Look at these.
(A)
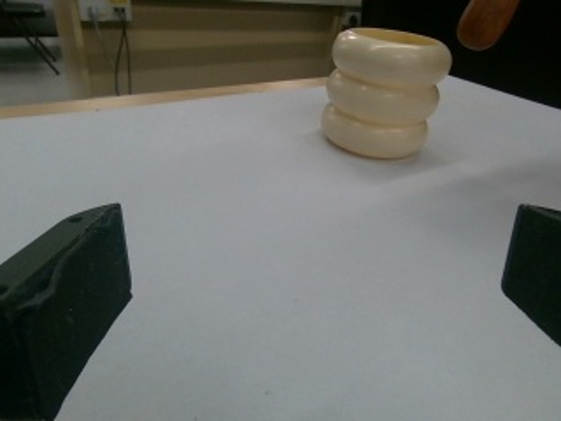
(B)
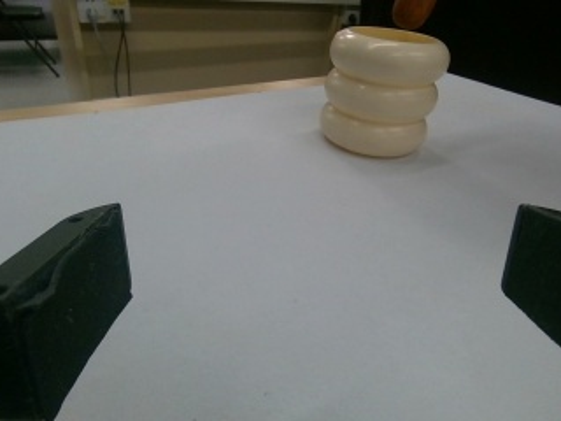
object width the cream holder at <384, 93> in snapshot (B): 98 mm.
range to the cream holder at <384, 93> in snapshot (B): 319 mm.
